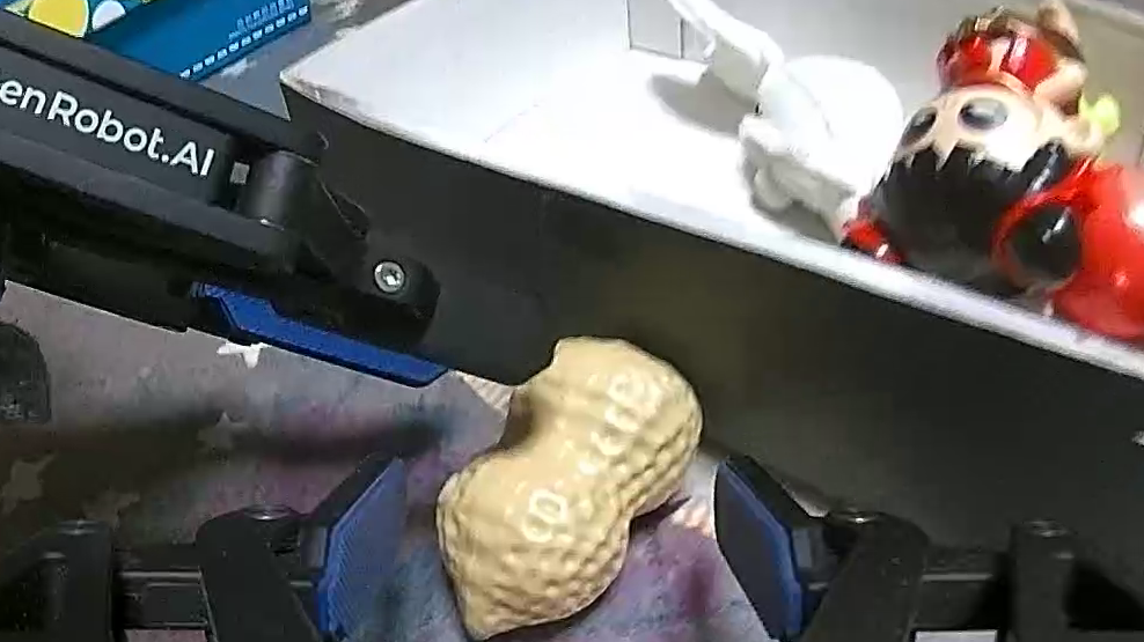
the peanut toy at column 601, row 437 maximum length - 7.1 centimeters.
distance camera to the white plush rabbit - 25.4 centimeters.
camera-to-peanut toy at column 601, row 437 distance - 17.8 centimeters.
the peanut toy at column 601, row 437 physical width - 3.4 centimeters.
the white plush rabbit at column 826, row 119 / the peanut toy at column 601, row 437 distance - 13.3 centimeters.
